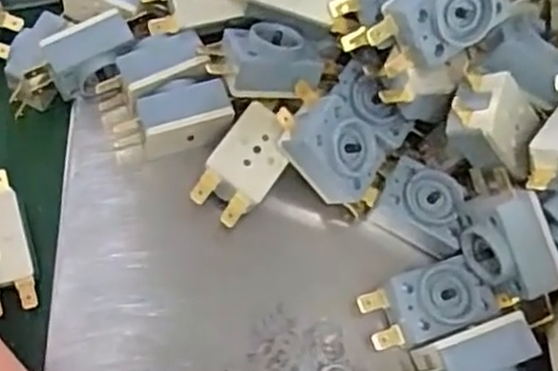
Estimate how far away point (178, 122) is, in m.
0.288
